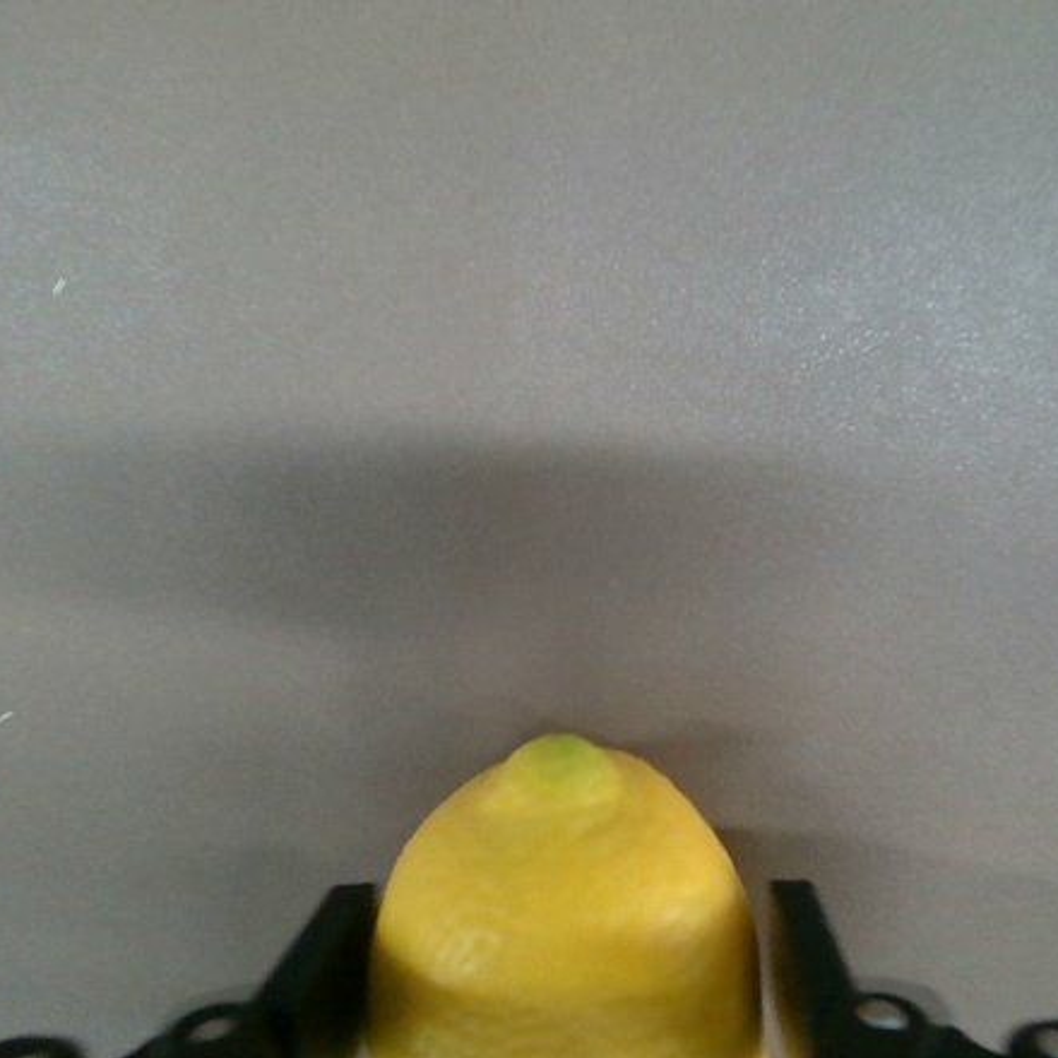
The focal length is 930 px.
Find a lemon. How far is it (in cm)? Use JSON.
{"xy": [566, 984], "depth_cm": 12.5}
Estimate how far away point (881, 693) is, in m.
0.17
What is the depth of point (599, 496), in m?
0.16
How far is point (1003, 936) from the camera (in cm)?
17.2
